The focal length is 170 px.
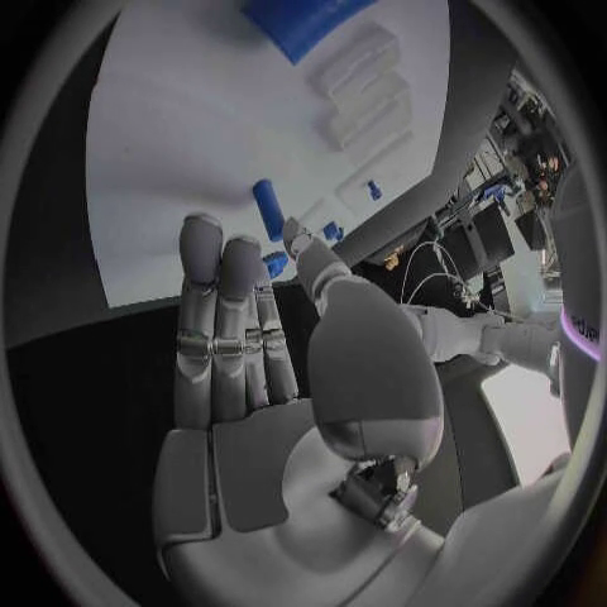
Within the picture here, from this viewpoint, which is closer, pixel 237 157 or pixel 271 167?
pixel 237 157

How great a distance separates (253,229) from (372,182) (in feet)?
0.50

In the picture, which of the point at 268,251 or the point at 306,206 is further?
the point at 268,251

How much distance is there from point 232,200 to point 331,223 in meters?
0.15

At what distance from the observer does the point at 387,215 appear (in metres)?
0.35

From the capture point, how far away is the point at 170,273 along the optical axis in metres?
0.17

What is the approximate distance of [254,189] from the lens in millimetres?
121

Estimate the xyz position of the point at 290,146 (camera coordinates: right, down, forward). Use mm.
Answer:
(-6, -96, 110)

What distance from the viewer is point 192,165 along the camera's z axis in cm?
8.6

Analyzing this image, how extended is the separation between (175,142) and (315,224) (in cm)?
20.0

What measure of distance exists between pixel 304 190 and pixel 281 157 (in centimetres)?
5.3

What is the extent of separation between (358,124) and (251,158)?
93 mm

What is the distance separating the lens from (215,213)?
133 mm

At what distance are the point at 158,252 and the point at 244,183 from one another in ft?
0.32

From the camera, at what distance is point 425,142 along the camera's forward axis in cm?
14.4

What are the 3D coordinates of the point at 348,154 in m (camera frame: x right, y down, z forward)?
(0.049, -0.115, 0.138)

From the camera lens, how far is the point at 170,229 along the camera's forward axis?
0.382 feet

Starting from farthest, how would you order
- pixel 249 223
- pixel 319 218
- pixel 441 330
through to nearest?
pixel 441 330
pixel 319 218
pixel 249 223

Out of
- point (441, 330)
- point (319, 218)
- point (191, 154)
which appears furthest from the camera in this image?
point (441, 330)

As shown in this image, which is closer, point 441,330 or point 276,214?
point 276,214

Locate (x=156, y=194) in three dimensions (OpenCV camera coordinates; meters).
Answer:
(-0.095, -0.059, 0.083)

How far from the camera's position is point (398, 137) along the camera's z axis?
13.1 cm

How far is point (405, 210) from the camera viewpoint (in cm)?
36.6
